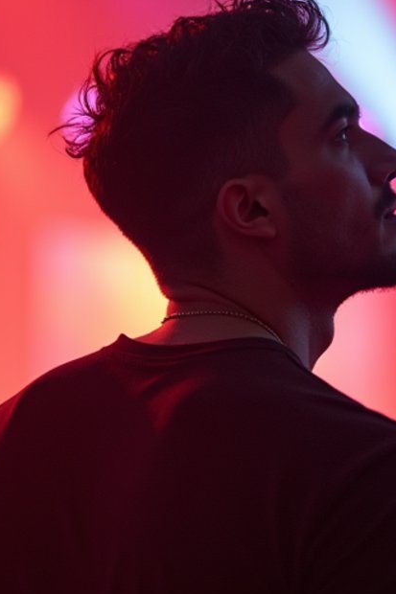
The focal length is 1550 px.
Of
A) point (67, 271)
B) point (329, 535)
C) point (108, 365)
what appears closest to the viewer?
point (329, 535)

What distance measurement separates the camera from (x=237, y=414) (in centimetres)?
138

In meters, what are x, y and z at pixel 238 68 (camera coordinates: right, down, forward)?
(0.04, -0.24, 1.62)

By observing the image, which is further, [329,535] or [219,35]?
[219,35]

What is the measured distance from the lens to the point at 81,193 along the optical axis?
8.04 metres

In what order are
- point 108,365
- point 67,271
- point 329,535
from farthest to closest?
point 67,271
point 108,365
point 329,535

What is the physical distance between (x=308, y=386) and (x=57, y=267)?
6530mm

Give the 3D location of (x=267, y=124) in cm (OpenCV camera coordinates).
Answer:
(7, -18, 161)

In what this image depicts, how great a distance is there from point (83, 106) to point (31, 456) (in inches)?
19.2

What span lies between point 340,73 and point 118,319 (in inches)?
65.4

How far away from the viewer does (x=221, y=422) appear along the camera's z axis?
138 centimetres

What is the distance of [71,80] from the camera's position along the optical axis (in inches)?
314

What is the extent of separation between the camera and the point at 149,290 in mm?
7786

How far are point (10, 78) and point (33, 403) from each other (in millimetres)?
6480

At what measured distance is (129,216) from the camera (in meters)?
1.64

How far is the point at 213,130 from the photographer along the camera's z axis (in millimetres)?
1607

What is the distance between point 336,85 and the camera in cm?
166

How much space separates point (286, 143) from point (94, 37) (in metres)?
6.55

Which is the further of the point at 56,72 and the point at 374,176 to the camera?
the point at 56,72

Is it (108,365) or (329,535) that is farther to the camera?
(108,365)

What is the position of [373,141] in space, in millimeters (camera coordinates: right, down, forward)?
(192, -171, 1695)

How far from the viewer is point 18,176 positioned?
26.1 ft

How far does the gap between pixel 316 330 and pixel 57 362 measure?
6497 mm
